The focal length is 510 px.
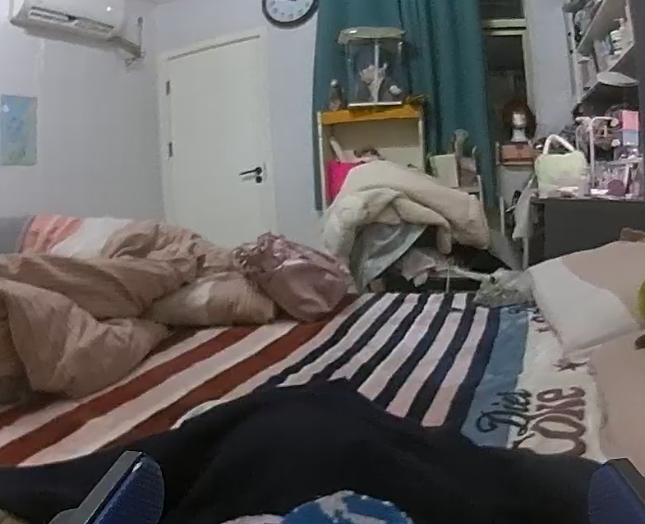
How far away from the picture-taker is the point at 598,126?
2021 mm

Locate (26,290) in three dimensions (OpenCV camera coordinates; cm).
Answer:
(-51.9, 3.6, 77.4)

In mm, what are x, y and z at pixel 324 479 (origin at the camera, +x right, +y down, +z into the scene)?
(0, 191, 417)

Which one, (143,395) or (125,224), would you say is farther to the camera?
(125,224)

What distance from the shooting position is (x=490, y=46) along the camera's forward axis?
9.624 ft

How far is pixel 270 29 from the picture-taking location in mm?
3314

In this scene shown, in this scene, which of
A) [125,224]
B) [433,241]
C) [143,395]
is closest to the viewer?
[143,395]

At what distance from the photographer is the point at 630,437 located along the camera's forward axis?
451 millimetres

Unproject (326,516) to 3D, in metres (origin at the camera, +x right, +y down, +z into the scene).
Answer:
(0.000, 0.216, 0.394)

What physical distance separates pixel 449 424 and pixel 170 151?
11.563 ft

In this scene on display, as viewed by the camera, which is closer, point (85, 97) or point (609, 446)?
point (609, 446)

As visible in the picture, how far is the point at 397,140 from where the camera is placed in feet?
9.82

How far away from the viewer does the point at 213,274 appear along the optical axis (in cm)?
133.4

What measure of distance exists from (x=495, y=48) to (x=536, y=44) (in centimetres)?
26.6

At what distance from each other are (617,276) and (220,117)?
3.11m

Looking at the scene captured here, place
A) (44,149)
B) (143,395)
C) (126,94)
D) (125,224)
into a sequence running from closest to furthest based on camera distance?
(143,395)
(125,224)
(44,149)
(126,94)

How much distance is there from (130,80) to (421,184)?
2.53m

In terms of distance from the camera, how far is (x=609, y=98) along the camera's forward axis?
2.01 m

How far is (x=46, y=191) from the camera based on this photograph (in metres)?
2.73

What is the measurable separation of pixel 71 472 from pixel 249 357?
0.60 metres

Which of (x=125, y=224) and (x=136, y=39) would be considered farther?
(x=136, y=39)

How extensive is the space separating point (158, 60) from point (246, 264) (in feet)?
10.08

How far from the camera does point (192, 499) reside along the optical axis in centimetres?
44.4
